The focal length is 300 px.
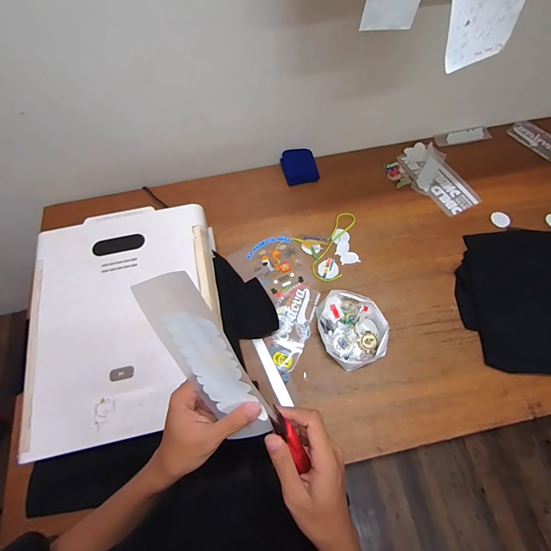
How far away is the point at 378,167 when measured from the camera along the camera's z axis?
1.03 metres

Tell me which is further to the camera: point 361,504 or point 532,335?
point 361,504

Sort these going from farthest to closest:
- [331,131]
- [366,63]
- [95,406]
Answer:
[331,131]
[366,63]
[95,406]

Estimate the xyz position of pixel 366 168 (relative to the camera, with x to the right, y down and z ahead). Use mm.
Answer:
(307, -364, 1035)

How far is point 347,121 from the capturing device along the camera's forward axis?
0.98m

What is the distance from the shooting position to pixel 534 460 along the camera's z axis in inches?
53.16

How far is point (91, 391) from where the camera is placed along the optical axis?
61.1 cm

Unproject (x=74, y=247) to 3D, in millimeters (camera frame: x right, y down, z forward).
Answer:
(-478, -67, 727)

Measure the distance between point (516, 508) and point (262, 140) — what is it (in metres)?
1.83

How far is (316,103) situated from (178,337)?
0.91m

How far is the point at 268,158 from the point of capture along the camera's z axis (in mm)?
1059

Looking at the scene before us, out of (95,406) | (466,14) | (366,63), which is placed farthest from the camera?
(366,63)

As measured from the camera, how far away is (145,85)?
81.7 centimetres

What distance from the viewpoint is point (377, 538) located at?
1.26 meters

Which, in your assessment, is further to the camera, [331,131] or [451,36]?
[331,131]

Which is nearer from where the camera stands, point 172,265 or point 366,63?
point 172,265

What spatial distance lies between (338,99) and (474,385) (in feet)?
2.90

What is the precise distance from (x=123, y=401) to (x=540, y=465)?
174.3 cm

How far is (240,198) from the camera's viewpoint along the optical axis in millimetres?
1011

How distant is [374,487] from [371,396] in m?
0.83

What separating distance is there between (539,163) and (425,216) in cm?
48.8

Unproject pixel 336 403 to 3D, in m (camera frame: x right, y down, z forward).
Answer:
(0.148, 0.313, 0.746)

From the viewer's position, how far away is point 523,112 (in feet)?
3.59
